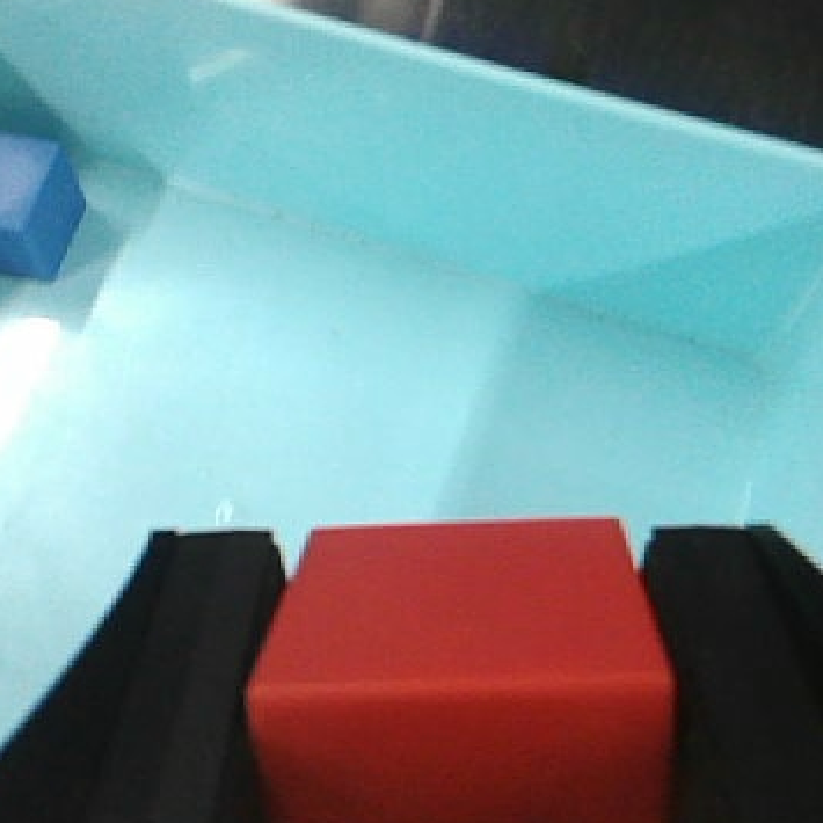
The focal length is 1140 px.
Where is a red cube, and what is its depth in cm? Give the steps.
Pixel: (460, 694)
Edge pixels: (249, 704), (673, 704)
Size in the image = 673 − 249 = 424 px
Real size ≈ 3.4 cm
Distance = focal length × real size / size in the image = 1140 × 3.4 / 424 = 9.1 cm
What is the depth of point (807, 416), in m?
0.33
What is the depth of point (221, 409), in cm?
37.4
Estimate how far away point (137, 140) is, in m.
0.40
